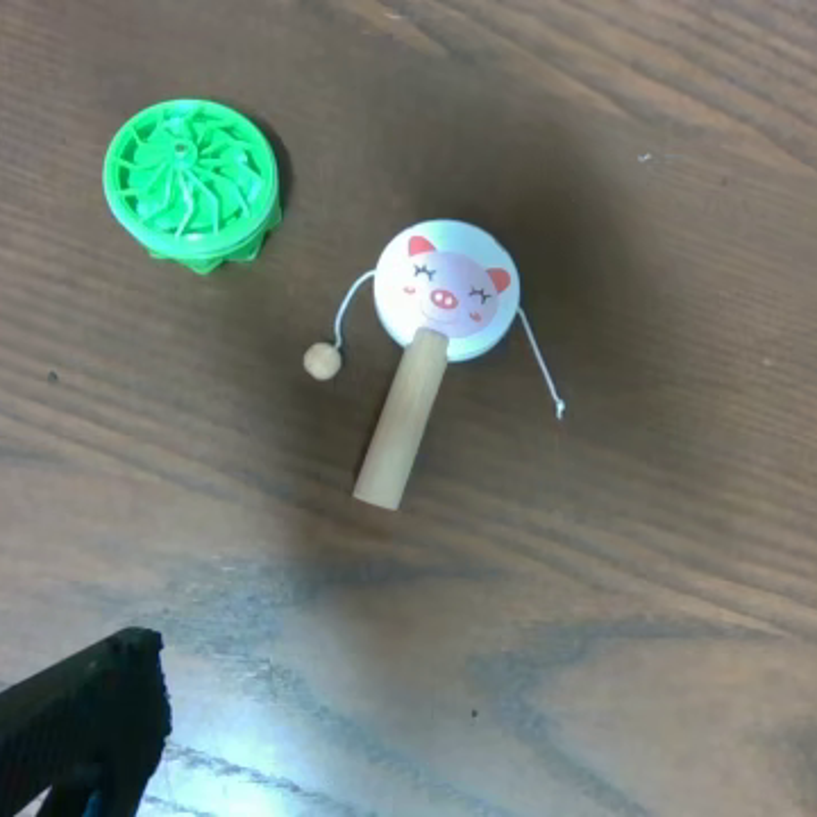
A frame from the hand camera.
**Question:** After rotating the picture half a turn, is the pig-faced rattle drum on the left or right of the green round toy? Return JSON.
**Answer:** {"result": "left"}

**Question:** Were the photo reflected across its vertical midline, where would the green round toy end up, right or left? Return JSON.
**Answer:** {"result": "right"}

